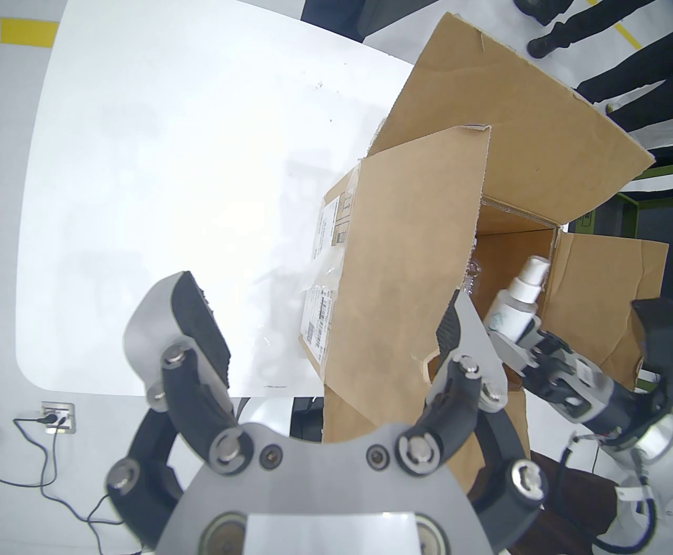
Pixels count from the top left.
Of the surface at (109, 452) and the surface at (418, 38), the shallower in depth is the surface at (109, 452).
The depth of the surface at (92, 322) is thirty-three centimetres.
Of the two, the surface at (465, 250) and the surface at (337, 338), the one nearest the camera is the surface at (465, 250).
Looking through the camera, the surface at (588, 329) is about thirty-one centimetres away.
